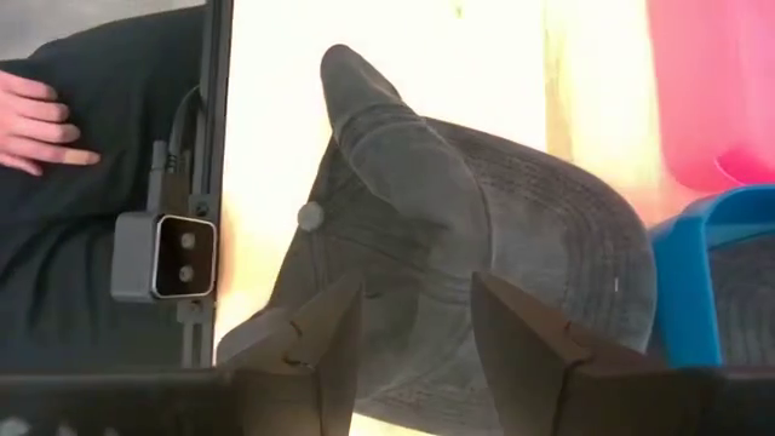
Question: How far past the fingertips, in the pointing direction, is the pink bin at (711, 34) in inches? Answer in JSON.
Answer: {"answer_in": 5.4}

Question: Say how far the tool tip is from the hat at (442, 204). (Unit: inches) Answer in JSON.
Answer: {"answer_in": 2.7}

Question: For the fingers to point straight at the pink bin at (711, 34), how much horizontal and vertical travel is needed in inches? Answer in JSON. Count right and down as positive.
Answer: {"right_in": 6.5, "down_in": -3.0}

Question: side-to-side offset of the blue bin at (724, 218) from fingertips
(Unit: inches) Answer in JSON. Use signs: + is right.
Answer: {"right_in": 6.1}

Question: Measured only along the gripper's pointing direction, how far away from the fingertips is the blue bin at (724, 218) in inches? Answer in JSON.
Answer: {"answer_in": 3.2}

